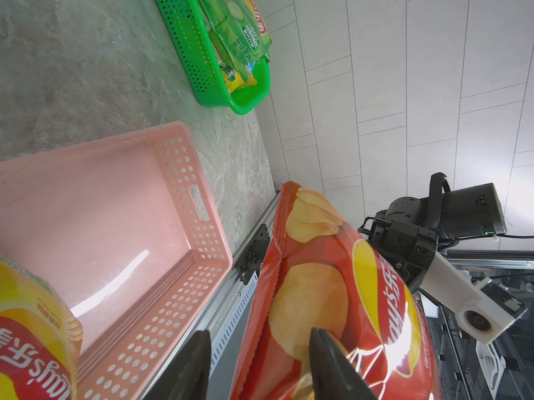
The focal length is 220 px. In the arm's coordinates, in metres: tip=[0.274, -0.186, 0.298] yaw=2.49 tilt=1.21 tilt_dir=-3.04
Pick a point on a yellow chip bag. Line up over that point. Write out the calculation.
Yellow chip bag: at (16, 329)
Spot straight below the gripper: (262, 336)
Offset right in the picture ≈ -0.027 m
Offset up in the picture ≈ -0.009 m, ignoring height (the point only appears above the landing spot because of the viewpoint)
Picture right, in the arm's axes = (cos(yaw), sin(yaw)) = (cos(2.49), sin(2.49)) = (-0.795, 0.606)
Picture up, in the arm's axes = (-sin(yaw), cos(yaw)) = (-0.606, -0.795)
Move = offset right × picture right + offset up × picture up = -0.027 × (-0.795, 0.606) + (-0.009) × (-0.606, -0.795) = (0.027, -0.009) m
Target = tip + move = (0.274, -0.186) + (0.027, -0.009) = (0.301, -0.195) m
Length of the move = √(0.027² + (-0.009)²) = 0.028 m
Lined up before the move (within 0.02 m)? 0.028 ≥ 0.02, so no
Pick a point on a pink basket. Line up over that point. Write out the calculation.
Pink basket: at (89, 211)
Spot straight below the gripper: (262, 336)
Offset right in the picture ≈ 0.057 m, ignoring height (the point only appears left of the landing spot because of the viewpoint)
Offset up in the picture ≈ 0.093 m
Picture right, in the arm's axes = (cos(yaw), sin(yaw)) = (cos(2.49), sin(2.49)) = (-0.795, 0.606)
Picture up, in the arm's axes = (-sin(yaw), cos(yaw)) = (-0.606, -0.795)
Move = offset right × picture right + offset up × picture up = 0.057 × (-0.795, 0.606) + 0.093 × (-0.606, -0.795) = (-0.102, -0.039) m
Target = tip + move = (0.274, -0.186) + (-0.102, -0.039) = (0.172, -0.225) m
Length of the move = √((-0.102)² + (-0.039)²) = 0.109 m
Lined up before the move (within 0.02 m)? 0.109 ≥ 0.02, so no
